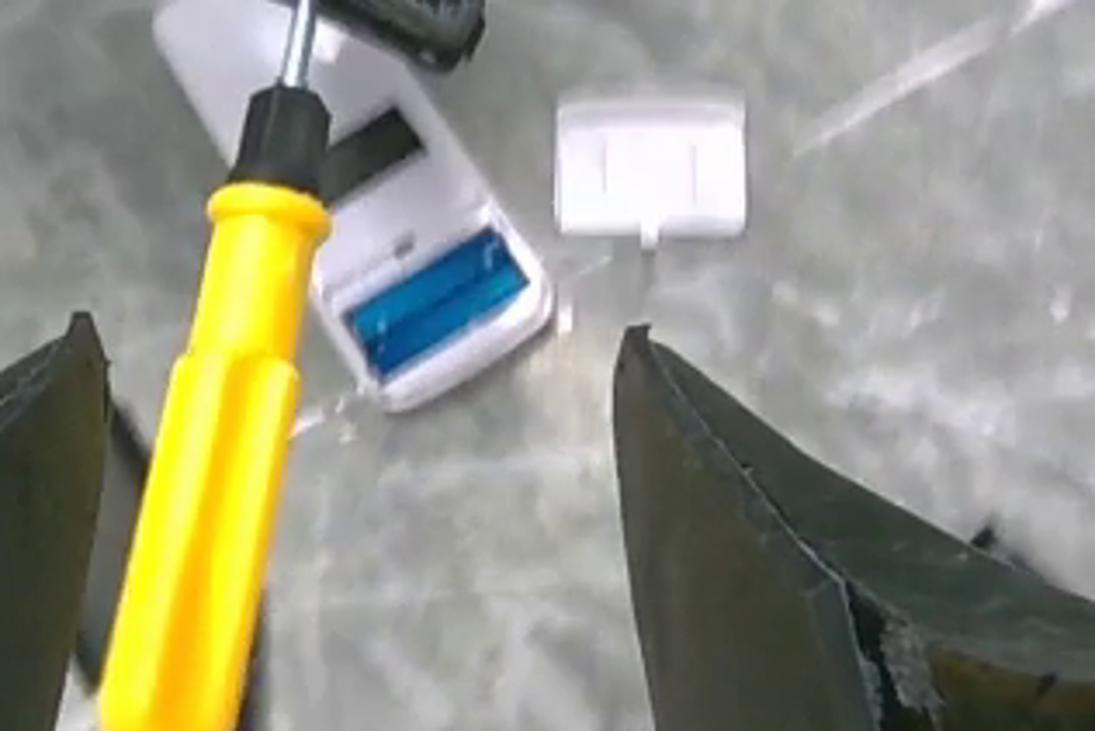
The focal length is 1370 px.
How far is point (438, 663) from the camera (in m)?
0.32
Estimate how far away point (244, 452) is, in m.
0.19
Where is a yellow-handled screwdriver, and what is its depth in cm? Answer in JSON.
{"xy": [174, 680], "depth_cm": 17.8}
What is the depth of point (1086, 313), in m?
0.33
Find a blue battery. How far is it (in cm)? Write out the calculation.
Pixel: (472, 282)
Edges: (360, 349), (514, 257)
Span in the image = sqrt((514 - 360)**2 + (349 - 257)**2) = 179 px
Actual span ~ 4.4 cm
Distance from the camera = focal length * actual span / span in the image = 1370 * 4.4 / 179 = 33.7 cm
